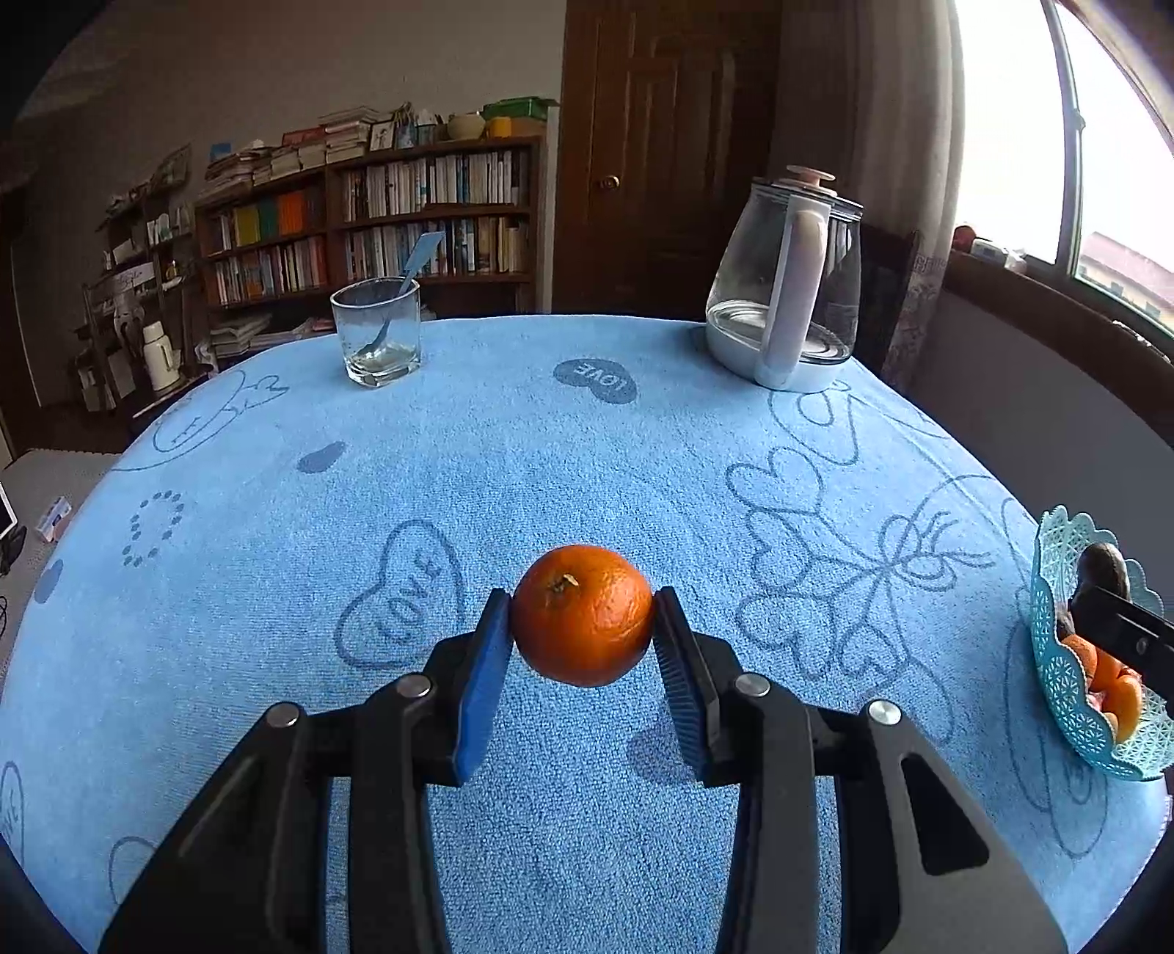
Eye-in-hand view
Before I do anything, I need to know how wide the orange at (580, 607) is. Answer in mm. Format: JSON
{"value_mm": 36}
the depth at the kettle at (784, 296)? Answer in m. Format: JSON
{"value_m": 0.286}
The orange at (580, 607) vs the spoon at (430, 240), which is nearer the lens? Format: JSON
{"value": "orange"}
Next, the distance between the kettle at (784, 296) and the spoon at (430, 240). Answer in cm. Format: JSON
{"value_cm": 25.6}
